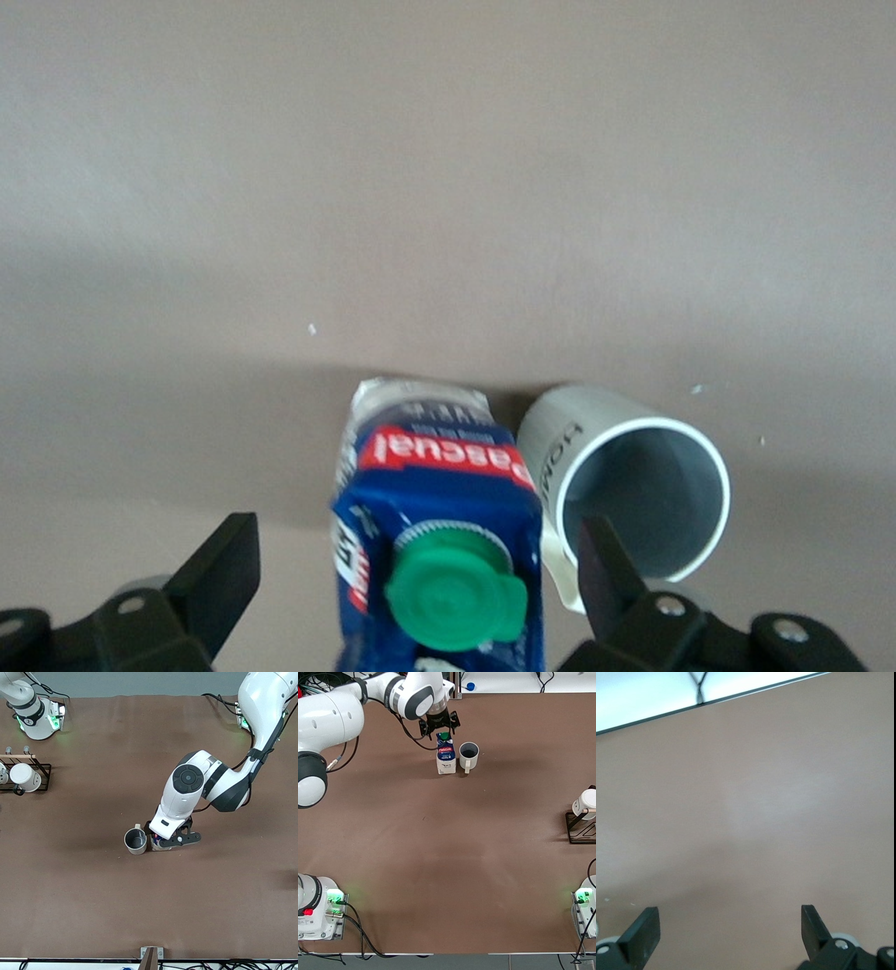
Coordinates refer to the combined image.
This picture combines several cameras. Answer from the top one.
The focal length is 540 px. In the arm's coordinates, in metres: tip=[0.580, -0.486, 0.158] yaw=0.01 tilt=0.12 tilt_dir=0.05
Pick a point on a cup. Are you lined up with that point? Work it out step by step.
Cup: pixel (645, 484)
Going straight down, the gripper lands at: (418, 547)
Offset right in the image ≈ 0.126 m
Offset up in the image ≈ -0.025 m (as if seen from straight overhead; perspective puts the point's pixel above the landing spot)
Image right, in the arm's axes = (cos(yaw), sin(yaw)) = (cos(0.01), sin(0.01)) = (1.000, 0.010)
Image up, in the arm's axes = (-sin(yaw), cos(yaw)) = (-0.010, 1.000)
Move = offset right * image right + offset up * image up = 0.126 * (1.000, 0.010) + (-0.025) * (-0.010, 1.000) = (0.126, -0.024) m
New position = tip + move = (0.580, -0.486) + (0.126, -0.024) = (0.706, -0.510) m
Length of the move = sqrt(0.126^2 + (-0.024)^2) = 0.128 m
Lined up (within 0.02 m)? 0.128 >= 0.02, so no
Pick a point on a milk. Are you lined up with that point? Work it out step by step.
Milk: pixel (433, 484)
Going straight down, the gripper lands at: (418, 547)
Offset right in the image ≈ 0.005 m
Offset up in the image ≈ 0.018 m
Image right, in the arm's axes = (cos(yaw), sin(yaw)) = (cos(0.01), sin(0.01)) = (1.000, 0.010)
Image up, in the arm's axes = (-sin(yaw), cos(yaw)) = (-0.010, 1.000)
Move = offset right * image right + offset up * image up = 0.005 * (1.000, 0.010) + 0.018 * (-0.010, 1.000) = (0.005, 0.018) m
New position = tip + move = (0.580, -0.486) + (0.005, 0.018) = (0.585, -0.468) m
Length of the move = sqrt(0.005^2 + 0.018^2) = 0.019 m
Lined up (within 0.02 m)? 0.019 < 0.02, so yes
